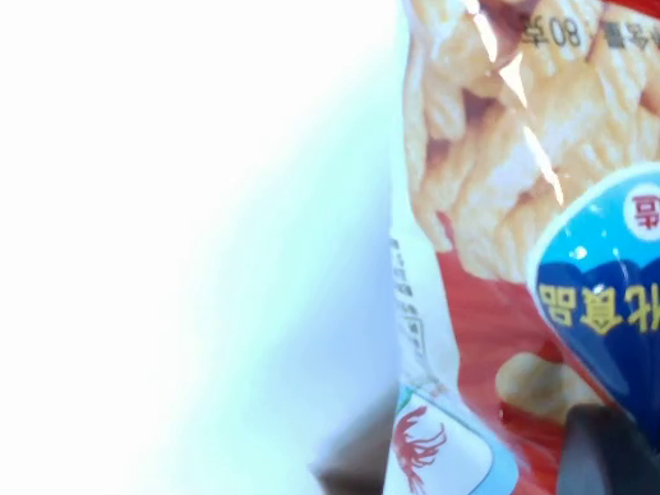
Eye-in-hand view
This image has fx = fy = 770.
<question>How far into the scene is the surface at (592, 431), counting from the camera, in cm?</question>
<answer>10.0 cm.</answer>
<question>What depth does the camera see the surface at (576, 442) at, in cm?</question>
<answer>10.5 cm.</answer>
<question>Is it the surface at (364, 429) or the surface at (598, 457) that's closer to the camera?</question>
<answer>The surface at (598, 457).</answer>
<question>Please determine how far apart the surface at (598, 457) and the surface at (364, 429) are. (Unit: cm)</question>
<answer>22.8 cm.</answer>
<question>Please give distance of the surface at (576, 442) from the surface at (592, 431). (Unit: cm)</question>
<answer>0.5 cm.</answer>
